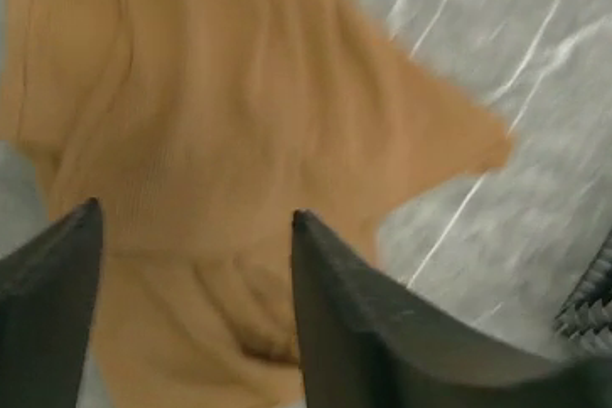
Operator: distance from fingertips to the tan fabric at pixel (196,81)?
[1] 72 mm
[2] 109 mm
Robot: 2
